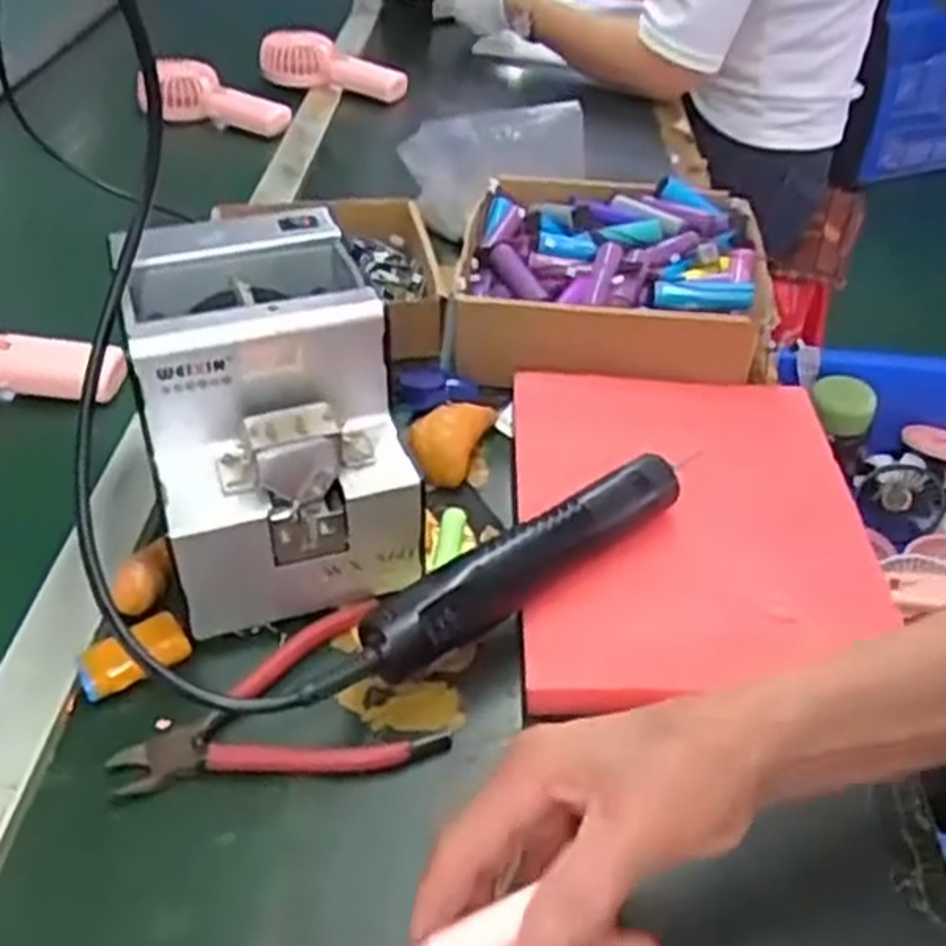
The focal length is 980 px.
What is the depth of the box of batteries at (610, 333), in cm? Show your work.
Opposite edges: (446, 309), (775, 311)
Physical size across the view ~ 24.5 cm
Apparent size = sqrt((775 - 446)**2 + (311 - 309)**2) = 329 px
Distance = focal length * physical size / apparent size = 980 * 24.5 / 329 = 73.0 cm
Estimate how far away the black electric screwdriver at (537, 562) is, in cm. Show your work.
Opposite edges: (369, 654), (677, 476)
Physical size across the view ~ 18.4 cm
Apparent size = sqrt((677 - 369)**2 + (654 - 476)**2) = 356 px
Distance = focal length * physical size / apparent size = 980 * 18.4 / 356 = 50.7 cm
